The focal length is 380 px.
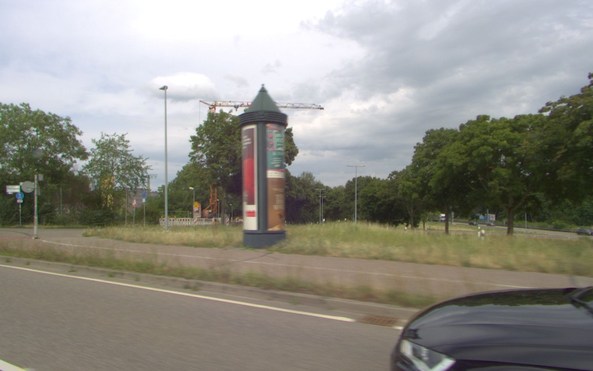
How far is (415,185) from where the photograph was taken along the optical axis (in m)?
50.8

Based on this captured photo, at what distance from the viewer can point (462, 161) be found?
37679 mm

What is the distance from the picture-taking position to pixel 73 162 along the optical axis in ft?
118

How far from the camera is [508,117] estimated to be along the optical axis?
37.8 meters

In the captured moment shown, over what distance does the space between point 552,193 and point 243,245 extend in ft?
125

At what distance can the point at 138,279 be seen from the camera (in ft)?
25.9

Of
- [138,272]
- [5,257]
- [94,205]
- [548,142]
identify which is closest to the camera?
[138,272]

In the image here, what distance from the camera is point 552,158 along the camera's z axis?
101ft

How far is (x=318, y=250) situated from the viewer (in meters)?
11.0

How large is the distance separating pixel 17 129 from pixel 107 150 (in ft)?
24.2

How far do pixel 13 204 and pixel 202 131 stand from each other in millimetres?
18633

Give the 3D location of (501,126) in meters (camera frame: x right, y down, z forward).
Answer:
(18.95, -5.15, 36.73)

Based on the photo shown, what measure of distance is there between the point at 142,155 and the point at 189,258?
31.9 meters

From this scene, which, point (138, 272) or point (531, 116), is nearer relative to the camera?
point (138, 272)

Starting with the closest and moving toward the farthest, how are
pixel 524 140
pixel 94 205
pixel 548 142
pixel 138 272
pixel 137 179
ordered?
pixel 138 272 < pixel 548 142 < pixel 524 140 < pixel 94 205 < pixel 137 179

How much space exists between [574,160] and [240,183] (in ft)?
99.7

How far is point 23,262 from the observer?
9.96m

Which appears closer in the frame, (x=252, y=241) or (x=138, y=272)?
(x=138, y=272)

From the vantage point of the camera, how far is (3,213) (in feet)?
101

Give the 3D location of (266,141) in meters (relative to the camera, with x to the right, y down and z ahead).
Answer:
(-1.01, -1.39, 12.53)

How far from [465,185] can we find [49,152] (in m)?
47.6

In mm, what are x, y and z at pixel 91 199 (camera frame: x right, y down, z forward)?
(-20490, 1315, 36188)

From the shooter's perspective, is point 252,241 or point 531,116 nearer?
point 252,241
